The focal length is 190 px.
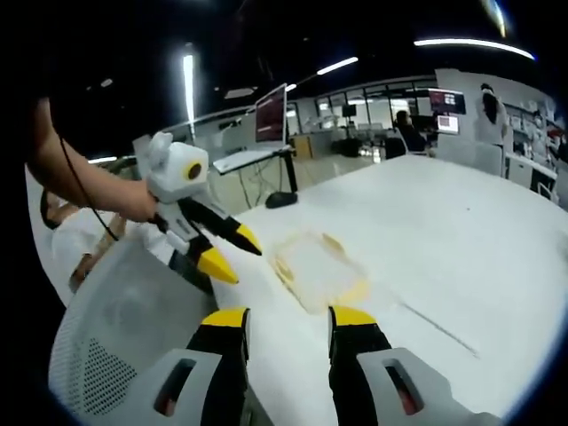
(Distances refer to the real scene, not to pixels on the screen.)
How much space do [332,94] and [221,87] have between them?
126.88 inches

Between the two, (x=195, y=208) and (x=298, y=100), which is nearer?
(x=195, y=208)

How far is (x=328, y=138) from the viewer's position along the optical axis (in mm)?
4616

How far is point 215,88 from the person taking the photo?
11.851 feet

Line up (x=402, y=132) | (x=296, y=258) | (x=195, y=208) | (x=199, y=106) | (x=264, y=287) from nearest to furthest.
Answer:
(x=195, y=208), (x=264, y=287), (x=296, y=258), (x=402, y=132), (x=199, y=106)

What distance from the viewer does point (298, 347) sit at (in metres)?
0.181

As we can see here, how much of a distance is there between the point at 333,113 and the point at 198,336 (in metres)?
5.959

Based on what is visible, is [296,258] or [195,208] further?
[296,258]

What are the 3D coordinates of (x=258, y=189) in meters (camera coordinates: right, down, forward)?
(-0.158, -0.160, 1.020)

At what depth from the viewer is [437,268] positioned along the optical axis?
221 mm

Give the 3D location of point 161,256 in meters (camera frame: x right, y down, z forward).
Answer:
(-0.475, 0.142, 0.587)

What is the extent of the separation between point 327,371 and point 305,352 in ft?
0.115

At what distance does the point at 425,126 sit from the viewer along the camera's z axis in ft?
10.093

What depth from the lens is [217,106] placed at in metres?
4.376

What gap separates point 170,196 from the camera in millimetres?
194

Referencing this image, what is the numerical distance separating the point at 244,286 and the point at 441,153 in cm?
120.5

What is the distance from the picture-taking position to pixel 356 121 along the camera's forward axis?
459.1cm

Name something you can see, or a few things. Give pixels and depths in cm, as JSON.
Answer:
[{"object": "container", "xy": [316, 268], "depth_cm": 29.8}]
